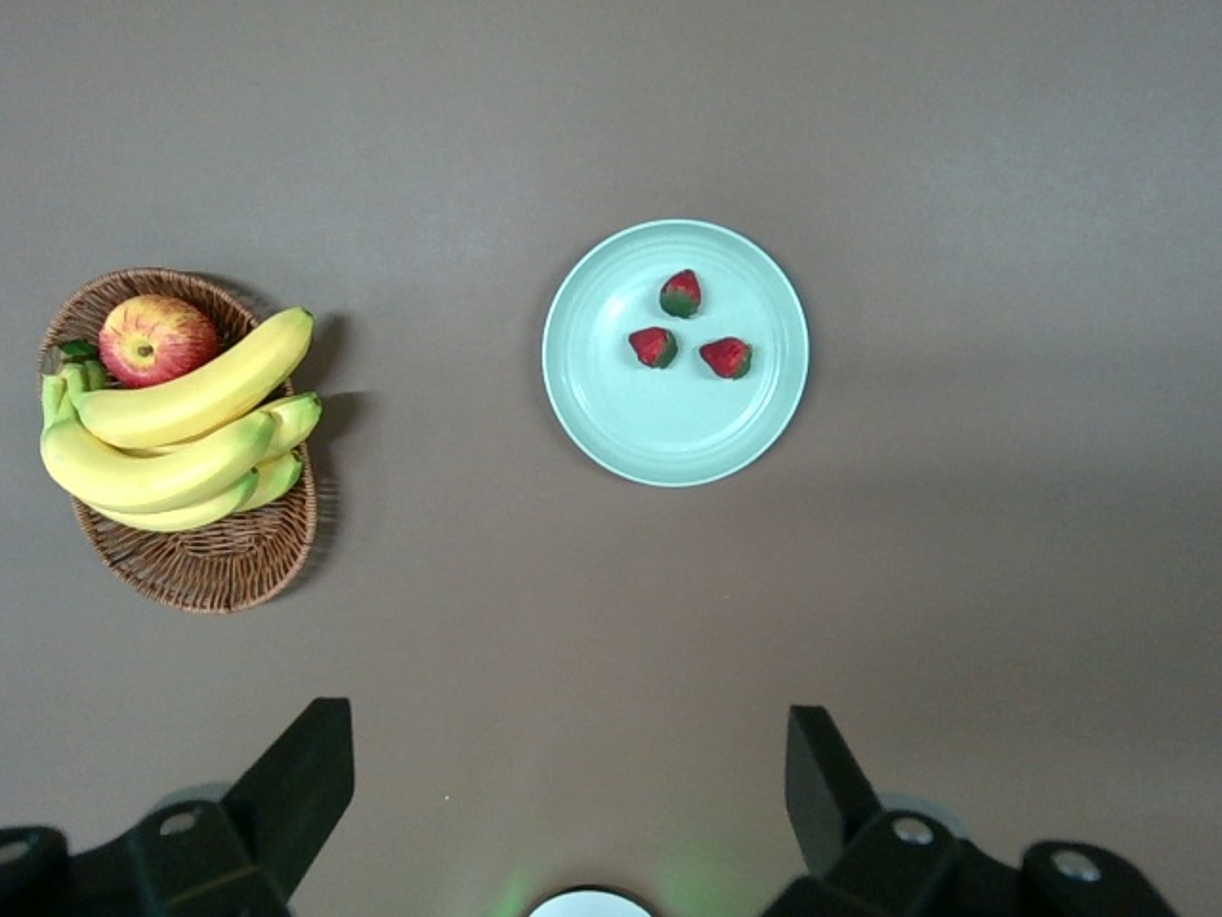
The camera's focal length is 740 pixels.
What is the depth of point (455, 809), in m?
0.686
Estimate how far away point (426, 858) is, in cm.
70.2
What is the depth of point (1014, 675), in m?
0.626
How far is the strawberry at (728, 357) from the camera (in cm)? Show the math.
Real size ~ 3.6 cm
Opposite edges: (706, 346), (748, 367)
Size in the image = sqrt((748 - 706)**2 + (367 - 346)**2) = 47 px
Depth = focal length * real size / size in the image = 740 * 3.6 / 47 = 56.7 cm
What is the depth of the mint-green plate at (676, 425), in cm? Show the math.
Real size ~ 19.8 cm
Opposite edges: (675, 220), (675, 486)
Size in the image = 486 - 220 = 266 px
Depth = focal length * real size / size in the image = 740 * 19.8 / 266 = 55.1 cm
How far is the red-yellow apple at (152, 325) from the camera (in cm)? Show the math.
Real size ~ 6.2 cm
Opposite edges: (142, 295), (170, 378)
Size in the image = sqrt((170 - 142)**2 + (378 - 295)**2) = 88 px
Depth = focal length * real size / size in the image = 740 * 6.2 / 88 = 52.1 cm
